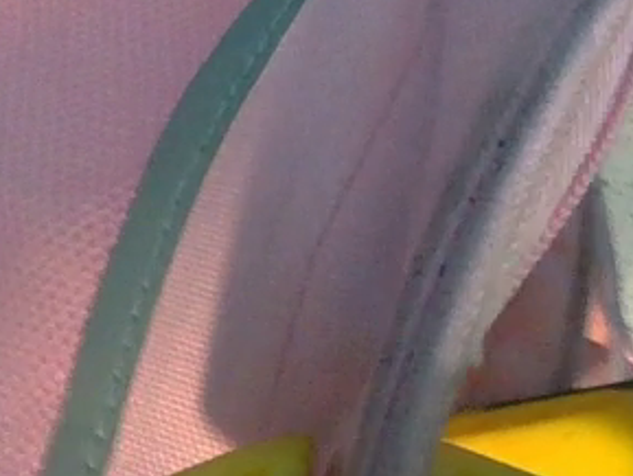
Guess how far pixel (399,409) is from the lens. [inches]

3.0 inches

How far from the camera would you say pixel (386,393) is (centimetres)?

7.6 centimetres

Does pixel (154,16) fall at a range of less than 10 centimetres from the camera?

no

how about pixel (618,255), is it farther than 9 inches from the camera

yes

